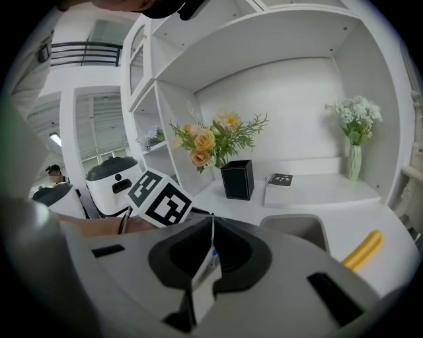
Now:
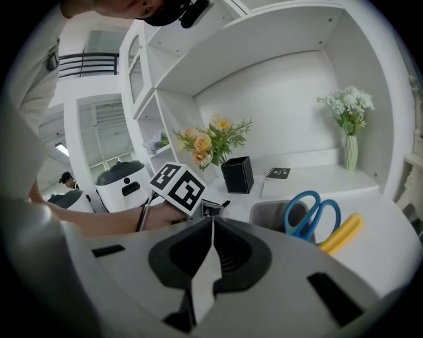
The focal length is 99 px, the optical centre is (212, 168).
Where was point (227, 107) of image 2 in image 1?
[230, 106]
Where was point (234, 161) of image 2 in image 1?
[235, 164]
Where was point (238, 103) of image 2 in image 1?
[242, 104]
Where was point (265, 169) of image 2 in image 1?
[266, 174]
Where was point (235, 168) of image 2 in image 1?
[236, 172]
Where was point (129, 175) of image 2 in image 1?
[120, 171]
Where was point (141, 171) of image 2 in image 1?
[133, 168]
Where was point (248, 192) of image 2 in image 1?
[248, 198]
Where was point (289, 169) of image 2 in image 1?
[291, 176]
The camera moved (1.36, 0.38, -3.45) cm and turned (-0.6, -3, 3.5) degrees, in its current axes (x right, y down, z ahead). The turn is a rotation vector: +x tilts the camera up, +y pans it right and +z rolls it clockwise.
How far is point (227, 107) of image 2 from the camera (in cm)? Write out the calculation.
In image 1: (230, 106)
Lens distortion: too large to triangulate
Depth: about 44.9 cm
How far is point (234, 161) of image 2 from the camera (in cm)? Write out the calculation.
In image 1: (235, 164)
Lens distortion: small
With the camera's turn undone = (235, 164) rotated by (0.6, 3, -3.5) degrees = (240, 161)
Shift in x = 240 - 234 = 6 px, too small to triangulate
Depth: about 40.4 cm
